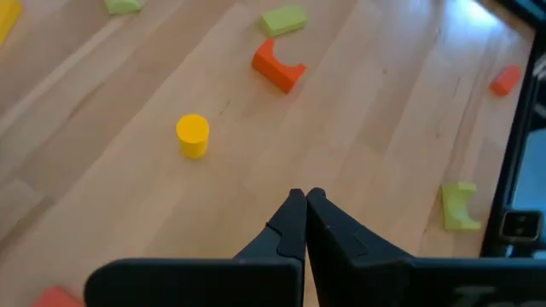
How far away from the viewer does the light green block at (285, 20) sit?
A. 0.374 m B. 0.233 m
A

Tell me the sideways distance I'd have to cover to line up with the curved cut-out at (283, 75). Measure in meters.
Left by 0.001 m.

Which direction, up or down in its own view, must the hand go to point right at the curved cut-out at (283, 75)?
A. down B. up
B

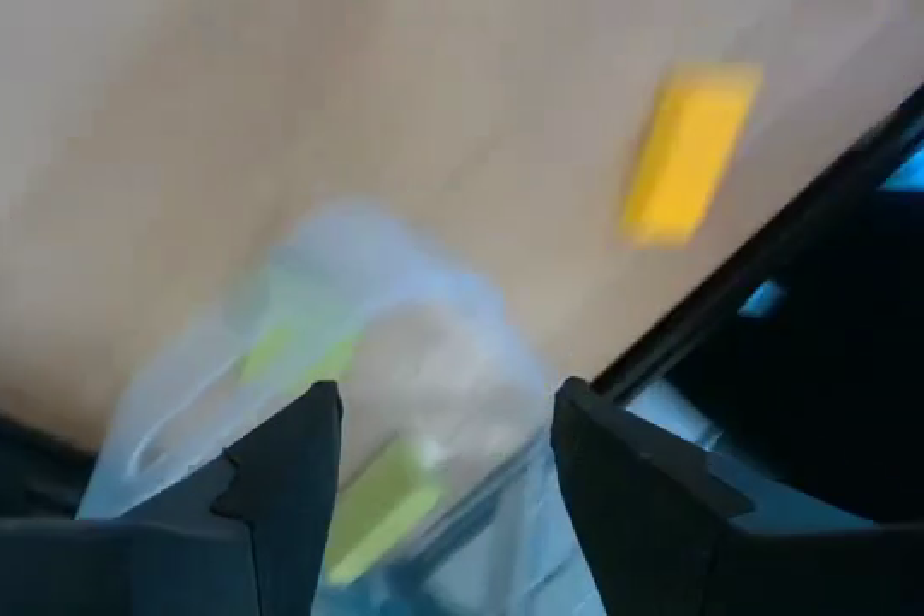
How far away from the viewer does the yellow block at (709, 94) sit?
A. 0.433 m B. 0.203 m
B

Tell me the sideways distance I'd have to cover to line up with the yellow block at (709, 94).
A. right by 0.109 m B. left by 0.109 m
A

Which direction, up or down in its own view, must the hand go to point right at the yellow block at (709, 94)?
A. up B. down
A

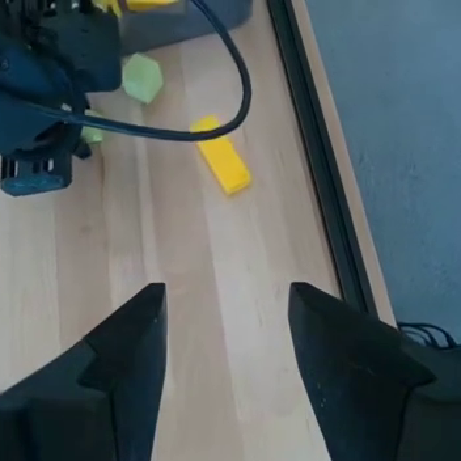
How far away from the viewer does the small light green block at (142, 71) sit?
A. 0.893 m B. 0.410 m C. 0.188 m
B

Tell me the sideways distance I'd have to cover to line up with the small light green block at (142, 71).
A. right by 0.053 m B. left by 0.053 m
B

Which direction, up or down in its own view, must the hand go to point right at the small light green block at (142, 71)?
A. up B. down
A

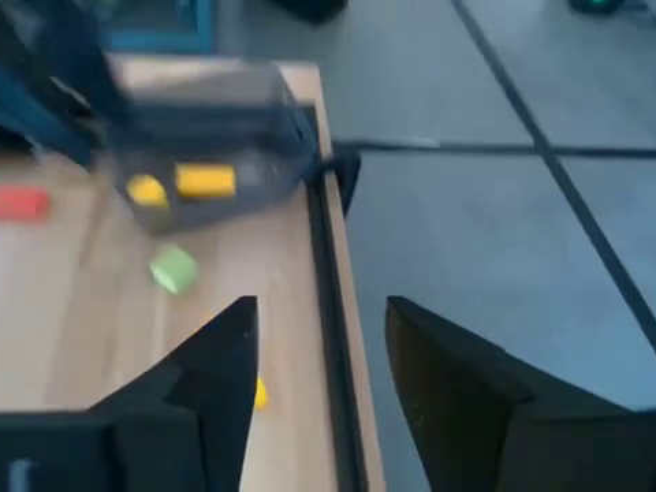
How far away from the viewer does the yellow block at (202, 179) sit?
A. 1.957 m B. 0.244 m C. 0.489 m D. 0.978 m
C

Tell me the sideways distance I'd have to cover to line up with the yellow block at (202, 179).
A. left by 0.099 m B. right by 0.099 m
A

